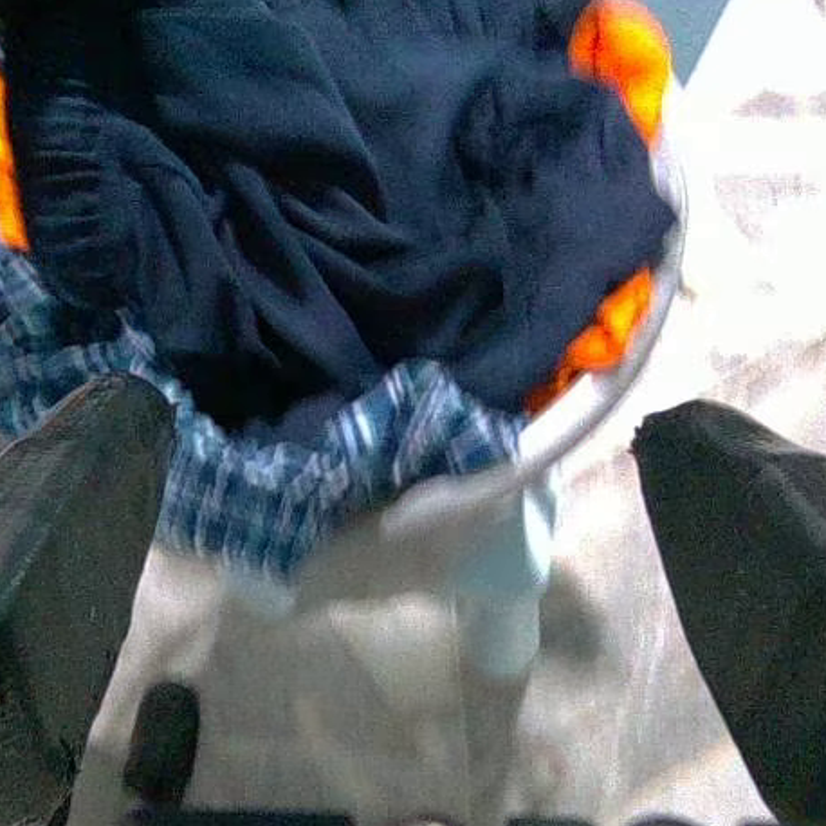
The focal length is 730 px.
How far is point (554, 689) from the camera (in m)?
0.75
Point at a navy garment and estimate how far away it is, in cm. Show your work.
Pixel: (338, 184)
Edge pixels: (24, 210), (669, 210)
Span in the image = 669 - 24 = 645 px
Actual span ≈ 25.0 cm
Depth = focal length · actual span / span in the image = 730 · 25.0 / 645 = 28.3 cm
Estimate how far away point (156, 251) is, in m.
0.27
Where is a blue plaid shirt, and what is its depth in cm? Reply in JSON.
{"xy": [249, 505], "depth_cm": 24.1}
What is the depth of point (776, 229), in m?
0.98
